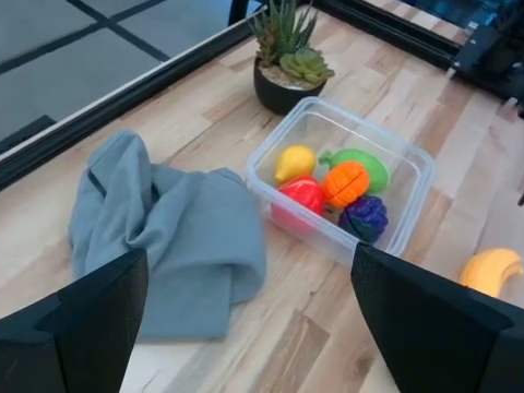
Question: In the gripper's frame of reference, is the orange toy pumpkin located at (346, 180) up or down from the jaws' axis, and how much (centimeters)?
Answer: down 5.2 centimeters

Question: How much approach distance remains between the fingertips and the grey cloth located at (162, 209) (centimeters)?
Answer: 19.3 centimeters

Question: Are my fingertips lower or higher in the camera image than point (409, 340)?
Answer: higher

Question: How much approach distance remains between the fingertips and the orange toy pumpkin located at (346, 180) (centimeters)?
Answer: 26.1 centimeters

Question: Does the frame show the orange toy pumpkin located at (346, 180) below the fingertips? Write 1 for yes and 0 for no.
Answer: 0

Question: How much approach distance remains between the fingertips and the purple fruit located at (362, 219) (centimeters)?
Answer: 23.8 centimeters

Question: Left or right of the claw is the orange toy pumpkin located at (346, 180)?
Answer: right

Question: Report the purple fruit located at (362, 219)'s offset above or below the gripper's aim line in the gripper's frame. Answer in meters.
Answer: down 0.087 meters

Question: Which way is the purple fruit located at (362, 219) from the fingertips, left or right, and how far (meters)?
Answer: right 0.141 meters

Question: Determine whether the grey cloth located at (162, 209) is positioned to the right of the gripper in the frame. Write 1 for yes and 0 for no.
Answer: 0

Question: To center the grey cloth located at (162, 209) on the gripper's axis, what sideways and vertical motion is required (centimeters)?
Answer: left 5.7 centimeters; down 5.8 centimeters

